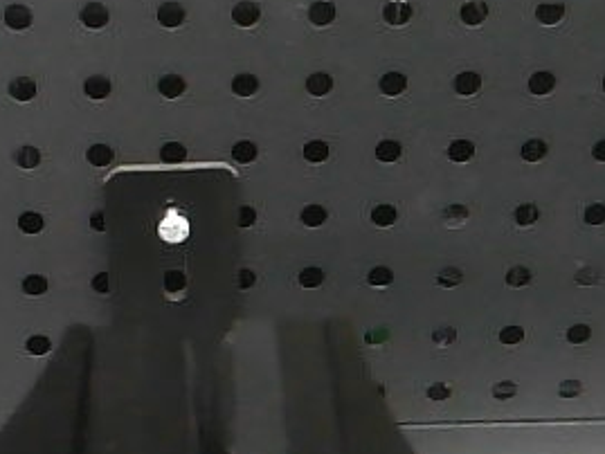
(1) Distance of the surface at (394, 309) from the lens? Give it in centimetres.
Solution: 26.5
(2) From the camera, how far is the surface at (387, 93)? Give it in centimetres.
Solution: 24.4
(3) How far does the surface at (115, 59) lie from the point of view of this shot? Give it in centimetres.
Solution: 22.9
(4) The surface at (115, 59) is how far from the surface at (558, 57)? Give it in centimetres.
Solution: 9.4
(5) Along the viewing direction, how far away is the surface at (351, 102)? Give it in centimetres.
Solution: 24.0
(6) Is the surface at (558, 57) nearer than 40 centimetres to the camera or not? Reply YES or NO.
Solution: YES
